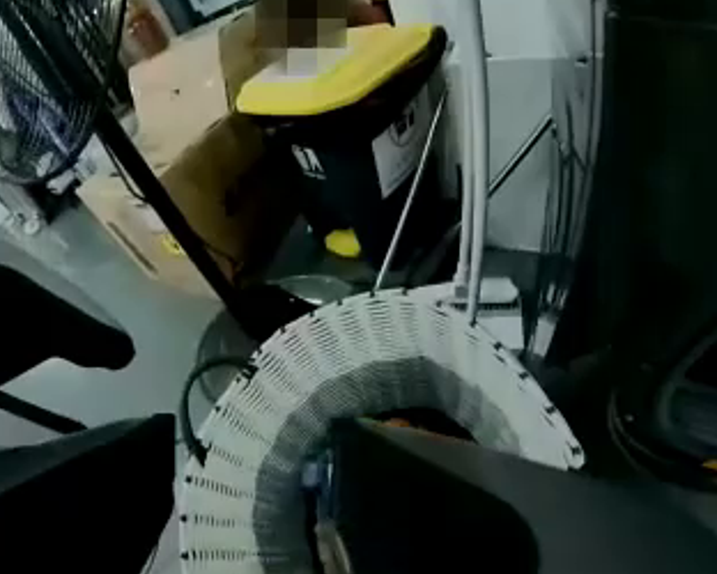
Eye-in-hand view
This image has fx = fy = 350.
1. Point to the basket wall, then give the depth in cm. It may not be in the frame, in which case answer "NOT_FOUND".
<249, 547>, 37.4 cm
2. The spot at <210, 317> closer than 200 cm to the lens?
Yes
